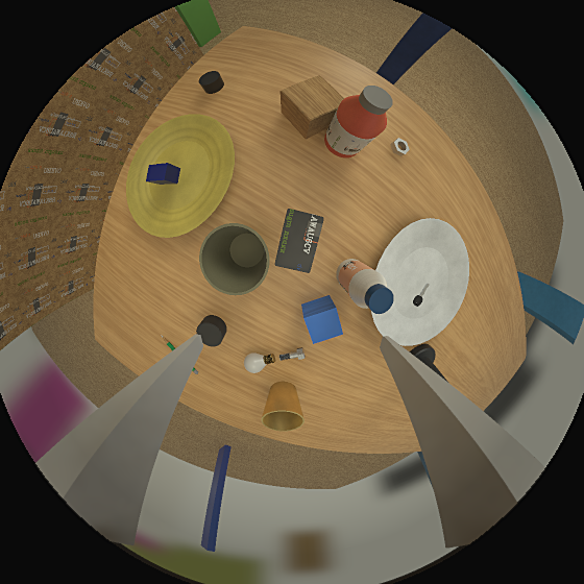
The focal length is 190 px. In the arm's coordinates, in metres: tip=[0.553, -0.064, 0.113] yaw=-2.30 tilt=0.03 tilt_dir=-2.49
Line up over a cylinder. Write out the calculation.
Cylinder: pixel (212, 331)
Going straight down, the gripper lands at: (288, 266)
Offset right in the picture ≈ -0.123 m
Offset up in the picture ≈ -0.095 m
Picture right, in the arm's axes = (cos(yaw), sin(yaw)) = (cos(-2.30), sin(-2.30)) = (-0.666, -0.746)
Picture up, in the arm's axes = (-sin(yaw), cos(yaw)) = (0.746, -0.666)
Move = offset right * picture right + offset up * picture up = -0.123 * (-0.666, -0.746) + (-0.095) * (0.746, -0.666) = (0.011, 0.155) m
New position = tip + move = (0.553, -0.064) + (0.011, 0.155) = (0.564, 0.091) m
Length of the move = sqrt(0.011^2 + 0.155^2) = 0.155 m
Lined up before moving (within 0.02 m)? 0.155 >= 0.02, so no
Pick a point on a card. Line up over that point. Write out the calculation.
Card: pixel (298, 240)
Going straight down, the gripper lands at: (288, 266)
Offset right in the picture ≈ 0.015 m
Offset up in the picture ≈ 0.039 m
Picture right, in the arm's axes = (cos(yaw), sin(yaw)) = (cos(-2.30), sin(-2.30)) = (-0.666, -0.746)
Picture up, in the arm's axes = (-sin(yaw), cos(yaw)) = (0.746, -0.666)
Move = offset right * picture right + offset up * picture up = 0.015 * (-0.666, -0.746) + 0.039 * (0.746, -0.666) = (0.019, -0.037) m
New position = tip + move = (0.553, -0.064) + (0.019, -0.037) = (0.572, -0.101) m
Length of the move = sqrt(0.019^2 + (-0.037)^2) = 0.042 m
Lined up before moving (within 0.02 m)? 0.042 >= 0.02, so no
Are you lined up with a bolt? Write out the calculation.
Bolt: pixel (293, 355)
Going straight down, the gripper lands at: (288, 266)
Offset right in the picture ≈ 0.008 m
Offset up in the picture ≈ -0.151 m
Picture right, in the arm's axes = (cos(yaw), sin(yaw)) = (cos(-2.30), sin(-2.30)) = (-0.666, -0.746)
Picture up, in the arm's axes = (-sin(yaw), cos(yaw)) = (0.746, -0.666)
Move = offset right * picture right + offset up * picture up = 0.008 * (-0.666, -0.746) + (-0.151) * (0.746, -0.666) = (-0.118, 0.095) m
New position = tip + move = (0.553, -0.064) + (-0.118, 0.095) = (0.435, 0.031) m
Length of the move = sqrt((-0.118)^2 + 0.095^2) = 0.151 m
Lined up (within 0.02 m)? 0.151 >= 0.02, so no
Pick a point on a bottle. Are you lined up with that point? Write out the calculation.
Bottle: pixel (365, 286)
Going straight down, the gripper lands at: (288, 266)
Offset right in the picture ≈ 0.084 m
Offset up in the picture ≈ 0.000 m
Picture right, in the arm's axes = (cos(yaw), sin(yaw)) = (cos(-2.30), sin(-2.30)) = (-0.666, -0.746)
Picture up, in the arm's axes = (-sin(yaw), cos(yaw)) = (0.746, -0.666)
Move = offset right * picture right + offset up * picture up = 0.084 * (-0.666, -0.746) + 0.000 * (0.746, -0.666) = (-0.056, -0.063) m
New position = tip + move = (0.553, -0.064) + (-0.056, -0.063) = (0.497, -0.127) m
Length of the move = sqrt((-0.056)^2 + (-0.063)^2) = 0.084 m
Lined up (within 0.02 m)? 0.084 >= 0.02, so no
